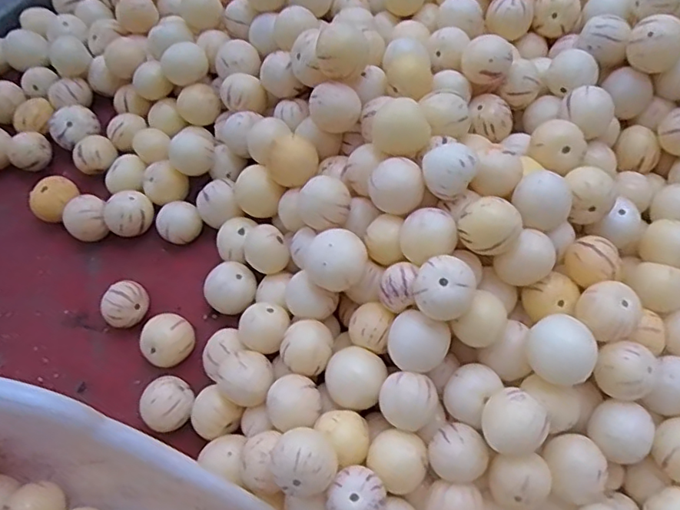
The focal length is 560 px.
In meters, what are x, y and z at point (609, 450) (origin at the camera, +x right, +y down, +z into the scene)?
(0.214, 0.155, 0.445)

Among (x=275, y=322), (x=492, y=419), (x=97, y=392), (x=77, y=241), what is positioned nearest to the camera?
(x=492, y=419)

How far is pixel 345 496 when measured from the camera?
41.2 cm

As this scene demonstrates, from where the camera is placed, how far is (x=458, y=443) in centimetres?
43.9

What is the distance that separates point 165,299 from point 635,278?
458mm

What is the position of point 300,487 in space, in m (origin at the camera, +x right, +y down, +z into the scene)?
(-0.029, 0.172, 0.414)

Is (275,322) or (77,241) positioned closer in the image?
(275,322)

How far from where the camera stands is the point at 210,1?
2.125 ft

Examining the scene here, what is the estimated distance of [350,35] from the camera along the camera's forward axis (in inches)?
20.14

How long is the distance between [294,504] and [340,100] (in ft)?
1.16

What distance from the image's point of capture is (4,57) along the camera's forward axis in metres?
0.72

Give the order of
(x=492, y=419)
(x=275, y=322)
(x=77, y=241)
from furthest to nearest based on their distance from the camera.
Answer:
(x=77, y=241) > (x=275, y=322) > (x=492, y=419)

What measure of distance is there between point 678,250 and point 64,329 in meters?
0.62

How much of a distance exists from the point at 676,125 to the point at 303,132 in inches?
14.45

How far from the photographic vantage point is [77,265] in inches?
24.76

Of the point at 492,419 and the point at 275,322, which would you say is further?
the point at 275,322

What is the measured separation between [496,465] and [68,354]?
0.45 metres

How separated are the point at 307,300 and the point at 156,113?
0.33 meters

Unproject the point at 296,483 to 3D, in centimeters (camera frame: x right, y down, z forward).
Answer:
(-3.2, 16.8, 41.2)

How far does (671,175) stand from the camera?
1.871 feet

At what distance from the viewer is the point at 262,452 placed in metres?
0.45

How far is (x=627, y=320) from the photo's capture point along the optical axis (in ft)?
1.48

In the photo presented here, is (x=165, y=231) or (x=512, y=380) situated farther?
(x=165, y=231)
